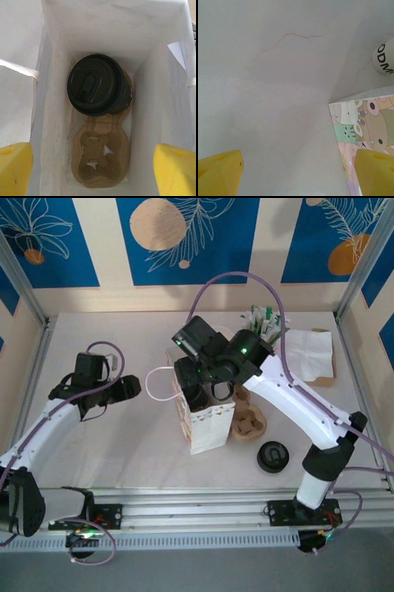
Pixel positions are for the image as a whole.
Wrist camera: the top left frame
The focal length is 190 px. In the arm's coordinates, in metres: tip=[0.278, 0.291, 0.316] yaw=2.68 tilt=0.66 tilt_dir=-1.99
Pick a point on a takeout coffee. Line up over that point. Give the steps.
Takeout coffee: at (95, 84)
Going straight down, the gripper lands at: (97, 129)
Gap right in the picture ≈ -0.001 m
Gap up in the picture ≈ 0.063 m
Picture right, in the arm's axes = (cos(yaw), sin(yaw)) = (cos(2.68), sin(2.68)) = (-0.895, 0.445)
Picture up, in the arm's axes = (-sin(yaw), cos(yaw)) = (-0.445, -0.895)
Move = gap right * picture right + gap up * picture up = -0.001 * (-0.895, 0.445) + 0.063 * (-0.445, -0.895) = (-0.027, -0.057) m
Goal = tip + move = (0.278, 0.291) + (-0.027, -0.057) = (0.251, 0.234) m
Length of the move = sqrt((-0.027)^2 + (-0.057)^2) = 0.063 m
Lined up before moving (within 0.02 m)? 0.063 >= 0.02, so no
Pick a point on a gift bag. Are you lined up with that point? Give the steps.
Gift bag: at (81, 20)
Going straight down, the gripper lands at: (97, 129)
Gap right in the picture ≈ -0.013 m
Gap up in the picture ≈ 0.112 m
Picture right, in the arm's axes = (cos(yaw), sin(yaw)) = (cos(2.68), sin(2.68)) = (-0.895, 0.445)
Picture up, in the arm's axes = (-sin(yaw), cos(yaw)) = (-0.445, -0.895)
Move = gap right * picture right + gap up * picture up = -0.013 * (-0.895, 0.445) + 0.112 * (-0.445, -0.895) = (-0.038, -0.106) m
Goal = tip + move = (0.278, 0.291) + (-0.038, -0.106) = (0.240, 0.185) m
Length of the move = sqrt((-0.038)^2 + (-0.106)^2) = 0.113 m
Lined up (within 0.02 m)? 0.113 >= 0.02, so no
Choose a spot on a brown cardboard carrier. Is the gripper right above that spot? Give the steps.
Brown cardboard carrier: at (96, 159)
Going straight down, the gripper lands at: (97, 129)
Gap right in the picture ≈ -0.002 m
Gap up in the picture ≈ -0.056 m
Picture right, in the arm's axes = (cos(yaw), sin(yaw)) = (cos(2.68), sin(2.68)) = (-0.895, 0.445)
Picture up, in the arm's axes = (-sin(yaw), cos(yaw)) = (-0.445, -0.895)
Move = gap right * picture right + gap up * picture up = -0.002 * (-0.895, 0.445) + (-0.056) * (-0.445, -0.895) = (0.027, 0.049) m
Goal = tip + move = (0.278, 0.291) + (0.027, 0.049) = (0.305, 0.340) m
Length of the move = sqrt(0.027^2 + 0.049^2) = 0.056 m
Lined up (within 0.02 m)? 0.056 >= 0.02, so no
